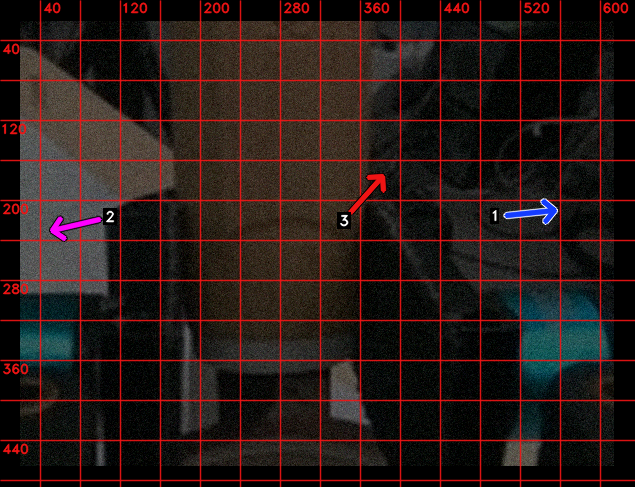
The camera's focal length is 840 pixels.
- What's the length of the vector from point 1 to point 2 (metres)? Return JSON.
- {"estimate_m": 1.43}
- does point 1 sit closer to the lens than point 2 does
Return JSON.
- {"estimate": false}
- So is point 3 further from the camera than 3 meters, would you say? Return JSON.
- {"estimate": false}
